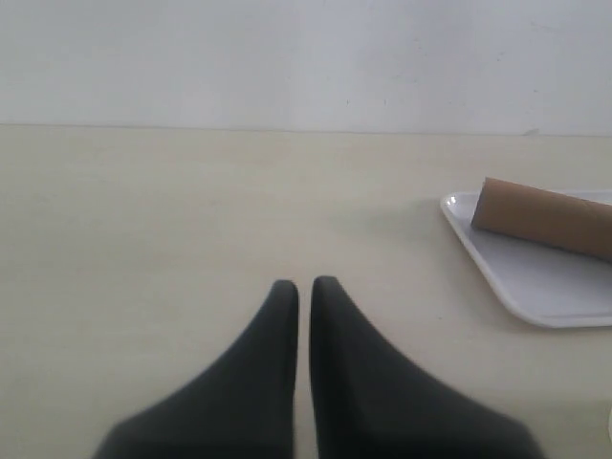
Name the horizontal side of the gripper, as seen in the picture, where the cardboard tube is.
Answer: right
State whether the white tray at pixel (551, 287) appears to the right or left of the fingertips in the image.
Answer: right
